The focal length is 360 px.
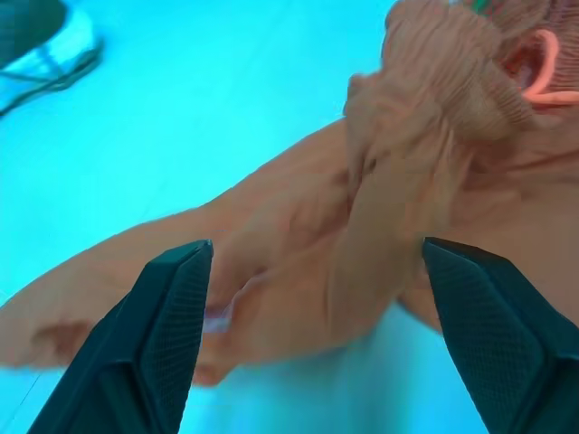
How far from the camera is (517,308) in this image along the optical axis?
0.07 metres

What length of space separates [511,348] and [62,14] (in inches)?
21.24

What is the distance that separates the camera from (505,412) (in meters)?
0.07

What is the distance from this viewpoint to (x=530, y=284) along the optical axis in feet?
0.23

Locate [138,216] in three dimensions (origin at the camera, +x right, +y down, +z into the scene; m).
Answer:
(-0.119, -0.001, 0.277)

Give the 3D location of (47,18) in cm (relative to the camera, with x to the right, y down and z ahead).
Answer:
(-28.0, -23.0, 40.3)

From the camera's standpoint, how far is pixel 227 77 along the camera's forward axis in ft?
1.18

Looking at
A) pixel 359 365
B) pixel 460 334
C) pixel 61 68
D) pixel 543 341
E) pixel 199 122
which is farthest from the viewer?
pixel 61 68

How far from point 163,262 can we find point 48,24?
0.47 meters

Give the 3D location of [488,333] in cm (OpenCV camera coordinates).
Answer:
(4.1, 2.4, 7.3)

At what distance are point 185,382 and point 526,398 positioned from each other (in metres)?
0.07

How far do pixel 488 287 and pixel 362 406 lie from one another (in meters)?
0.12

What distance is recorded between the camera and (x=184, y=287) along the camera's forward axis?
80 millimetres

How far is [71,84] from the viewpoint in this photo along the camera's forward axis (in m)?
0.42

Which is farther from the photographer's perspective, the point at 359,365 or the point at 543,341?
the point at 359,365

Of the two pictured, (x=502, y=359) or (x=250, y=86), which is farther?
(x=250, y=86)

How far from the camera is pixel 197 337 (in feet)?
0.30

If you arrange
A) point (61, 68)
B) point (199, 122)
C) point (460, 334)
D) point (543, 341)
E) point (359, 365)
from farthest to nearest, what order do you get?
point (61, 68), point (199, 122), point (359, 365), point (460, 334), point (543, 341)

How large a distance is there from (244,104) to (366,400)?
0.863ft

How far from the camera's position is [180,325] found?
3.02 inches

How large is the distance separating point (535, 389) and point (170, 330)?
0.07 metres

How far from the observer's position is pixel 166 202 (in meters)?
0.28

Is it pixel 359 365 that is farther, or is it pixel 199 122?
pixel 199 122
